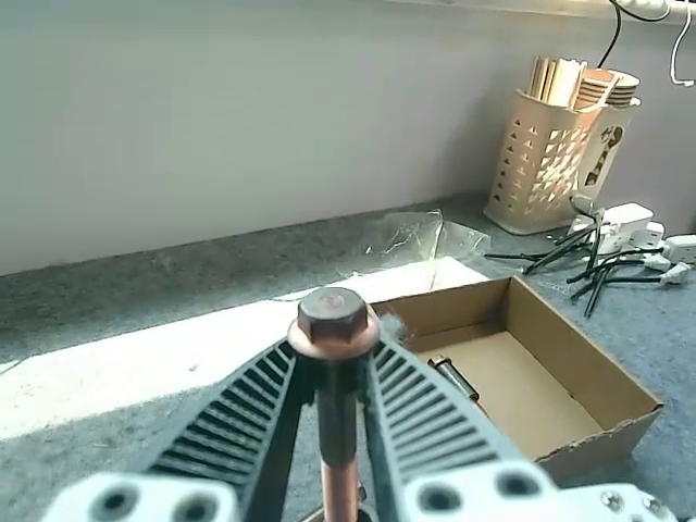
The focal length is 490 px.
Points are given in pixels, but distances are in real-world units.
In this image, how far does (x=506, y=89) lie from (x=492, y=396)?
41.8cm

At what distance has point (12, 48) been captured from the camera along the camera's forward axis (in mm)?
361

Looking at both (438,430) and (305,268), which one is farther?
(305,268)

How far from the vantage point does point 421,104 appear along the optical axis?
0.571 meters

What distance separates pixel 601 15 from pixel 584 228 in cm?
27.7

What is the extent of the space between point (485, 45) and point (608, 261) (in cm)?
28.5

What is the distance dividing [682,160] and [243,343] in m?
0.869

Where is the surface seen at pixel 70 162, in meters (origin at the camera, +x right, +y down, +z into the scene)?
(-0.236, -0.083, 0.419)

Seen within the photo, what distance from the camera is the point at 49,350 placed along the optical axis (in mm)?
368

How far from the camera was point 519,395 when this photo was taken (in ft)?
1.228

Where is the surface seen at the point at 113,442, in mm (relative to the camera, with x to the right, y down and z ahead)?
(-147, 115, 309)

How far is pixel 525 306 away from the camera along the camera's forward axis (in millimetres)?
413

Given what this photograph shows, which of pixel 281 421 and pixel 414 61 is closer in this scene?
pixel 281 421

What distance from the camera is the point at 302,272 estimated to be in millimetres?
487

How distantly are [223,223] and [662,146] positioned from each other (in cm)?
73.9

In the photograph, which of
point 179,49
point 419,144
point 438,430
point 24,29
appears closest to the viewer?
point 438,430

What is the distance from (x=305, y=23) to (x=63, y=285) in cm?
32.2

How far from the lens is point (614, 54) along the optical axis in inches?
25.82

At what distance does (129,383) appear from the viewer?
0.350 m

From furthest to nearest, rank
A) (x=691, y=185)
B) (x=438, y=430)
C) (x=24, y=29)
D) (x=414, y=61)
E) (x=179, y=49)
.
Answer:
(x=691, y=185) → (x=414, y=61) → (x=179, y=49) → (x=24, y=29) → (x=438, y=430)

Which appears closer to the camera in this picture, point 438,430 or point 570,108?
point 438,430

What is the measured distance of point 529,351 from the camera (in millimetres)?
416

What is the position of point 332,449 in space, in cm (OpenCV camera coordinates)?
(-0.4, 4.7, 12.2)
